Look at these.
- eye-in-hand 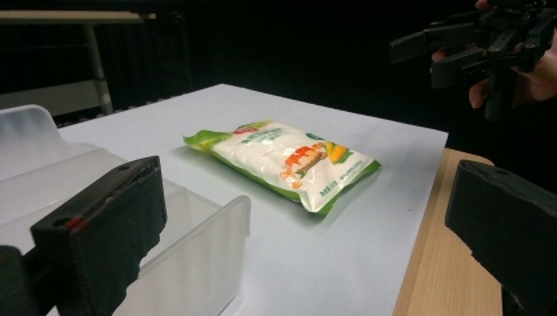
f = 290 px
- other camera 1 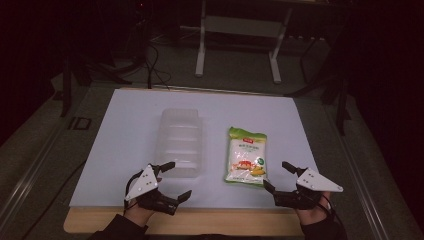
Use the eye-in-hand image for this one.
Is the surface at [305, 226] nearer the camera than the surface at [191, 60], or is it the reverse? surface at [305, 226]
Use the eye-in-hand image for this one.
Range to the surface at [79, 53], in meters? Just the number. 1.514
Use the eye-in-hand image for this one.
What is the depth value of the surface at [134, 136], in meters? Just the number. 0.421
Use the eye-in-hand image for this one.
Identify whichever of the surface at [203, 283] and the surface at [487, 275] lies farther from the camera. surface at [487, 275]
